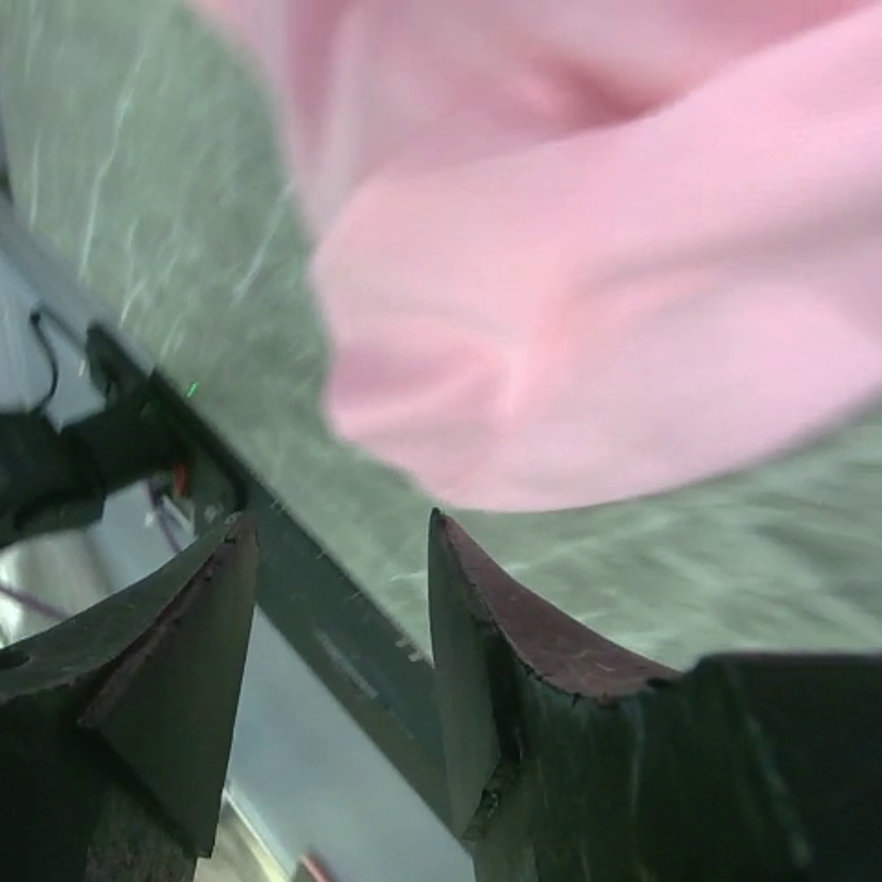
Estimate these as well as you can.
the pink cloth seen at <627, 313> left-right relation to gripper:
right
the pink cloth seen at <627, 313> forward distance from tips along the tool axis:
0.09 metres
